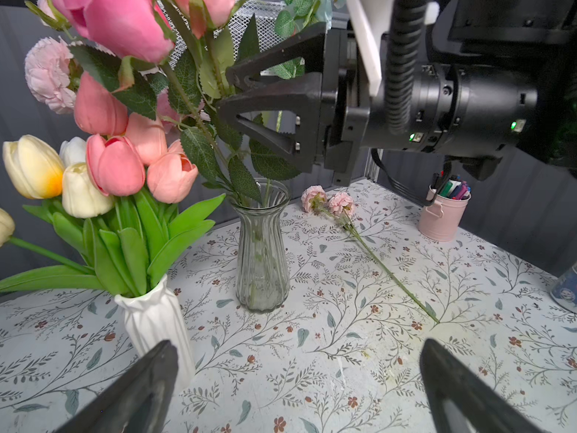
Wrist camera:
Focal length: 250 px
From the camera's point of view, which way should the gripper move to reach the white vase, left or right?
Left.
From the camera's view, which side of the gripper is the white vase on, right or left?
Left.
